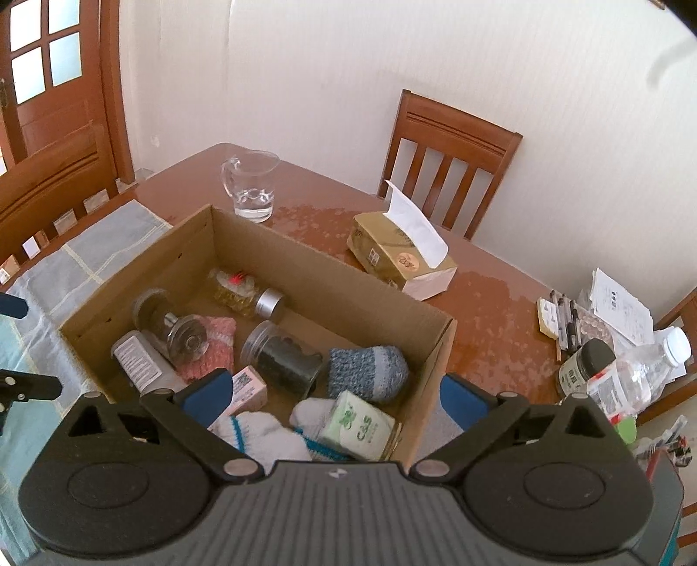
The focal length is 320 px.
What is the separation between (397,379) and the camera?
0.988 feet

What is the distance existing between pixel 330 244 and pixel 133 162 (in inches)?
81.31

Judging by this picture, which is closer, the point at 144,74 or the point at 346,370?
the point at 346,370

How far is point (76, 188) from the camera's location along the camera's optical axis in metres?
0.485

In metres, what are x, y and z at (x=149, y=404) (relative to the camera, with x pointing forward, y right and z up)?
(0.076, -0.052, -0.029)

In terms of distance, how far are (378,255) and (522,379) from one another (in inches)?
10.15

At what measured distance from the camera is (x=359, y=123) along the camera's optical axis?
39.72 inches

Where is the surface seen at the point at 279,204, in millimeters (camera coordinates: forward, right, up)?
(536, -98, 162)

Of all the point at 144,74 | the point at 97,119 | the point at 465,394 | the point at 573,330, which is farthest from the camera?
the point at 97,119

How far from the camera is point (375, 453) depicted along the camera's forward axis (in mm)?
252

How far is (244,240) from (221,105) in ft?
4.084

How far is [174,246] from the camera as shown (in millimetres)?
309

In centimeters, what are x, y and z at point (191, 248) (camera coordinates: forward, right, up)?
(33.7, -16.4, 5.7)

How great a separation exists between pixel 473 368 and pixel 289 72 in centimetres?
115.0

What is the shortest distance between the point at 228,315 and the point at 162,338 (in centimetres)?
11.3

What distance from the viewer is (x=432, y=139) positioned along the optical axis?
2.854 ft

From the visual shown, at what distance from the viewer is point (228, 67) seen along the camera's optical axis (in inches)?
41.30

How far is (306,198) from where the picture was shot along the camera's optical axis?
1.832 feet

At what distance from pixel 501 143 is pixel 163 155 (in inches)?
69.47

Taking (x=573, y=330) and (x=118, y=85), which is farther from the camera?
(x=118, y=85)

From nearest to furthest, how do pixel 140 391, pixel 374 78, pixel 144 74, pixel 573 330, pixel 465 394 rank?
pixel 465 394 → pixel 140 391 → pixel 573 330 → pixel 374 78 → pixel 144 74

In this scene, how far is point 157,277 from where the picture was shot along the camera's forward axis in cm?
30.2

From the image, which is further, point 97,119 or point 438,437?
point 97,119
